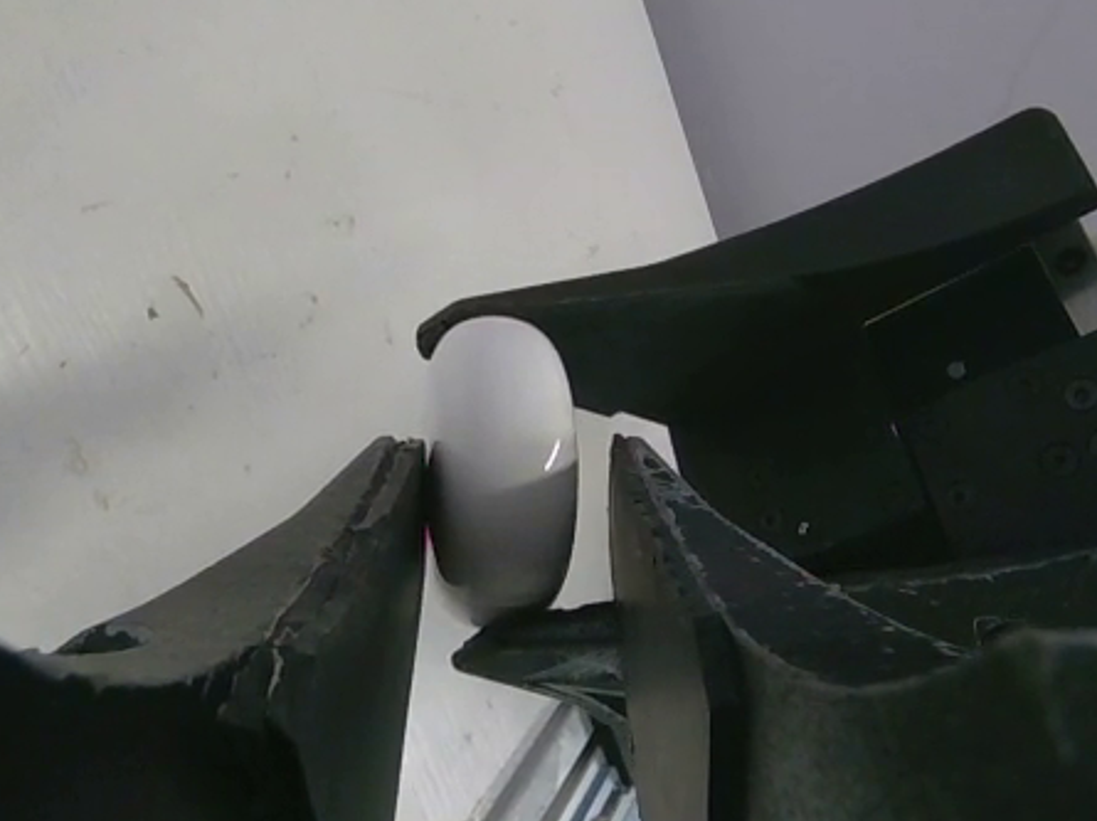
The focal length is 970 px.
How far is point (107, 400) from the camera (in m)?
0.283
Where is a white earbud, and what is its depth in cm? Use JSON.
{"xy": [504, 447], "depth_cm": 13.6}
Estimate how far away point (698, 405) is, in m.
0.211
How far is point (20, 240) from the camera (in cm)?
27.0
